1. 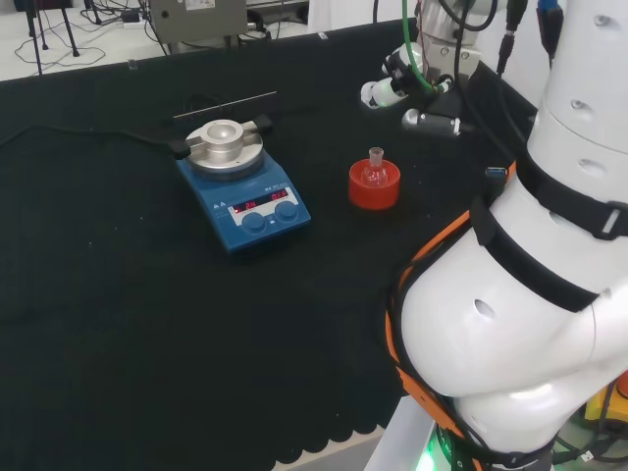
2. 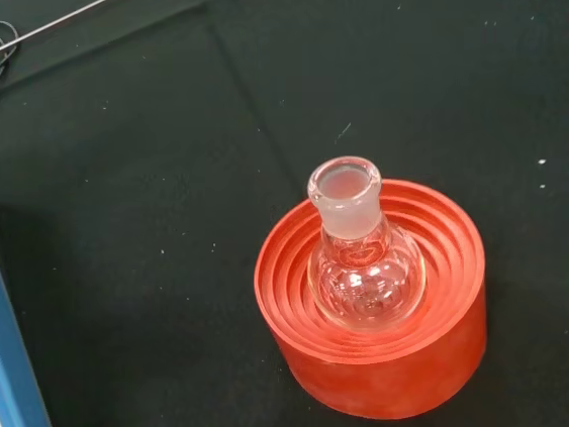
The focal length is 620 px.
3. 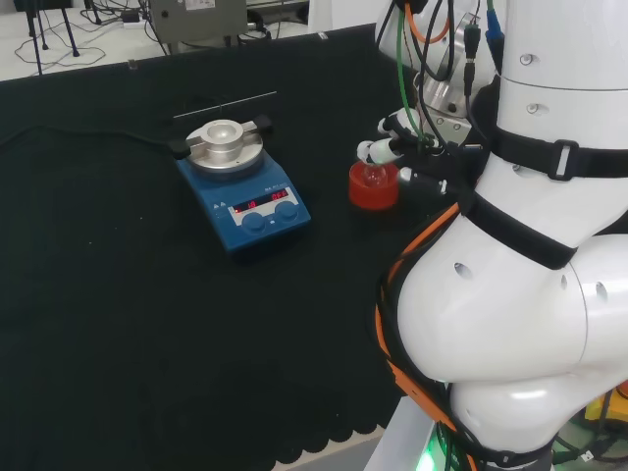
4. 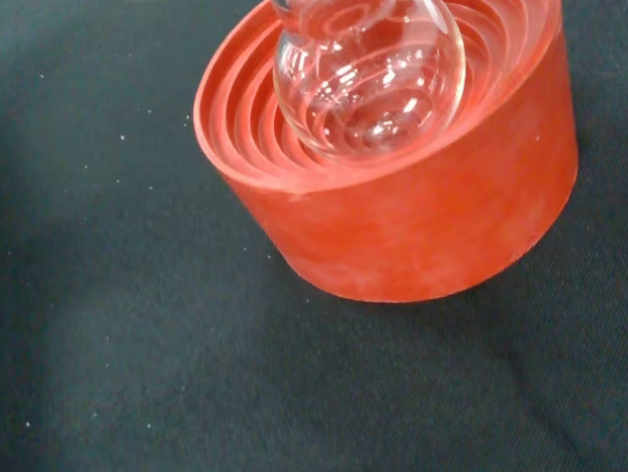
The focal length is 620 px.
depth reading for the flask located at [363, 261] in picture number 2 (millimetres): 242
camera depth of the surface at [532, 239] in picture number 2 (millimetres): 302
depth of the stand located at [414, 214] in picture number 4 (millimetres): 135
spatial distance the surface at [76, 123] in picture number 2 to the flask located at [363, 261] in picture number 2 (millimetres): 291
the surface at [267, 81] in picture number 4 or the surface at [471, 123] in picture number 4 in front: surface at [471, 123] in picture number 4
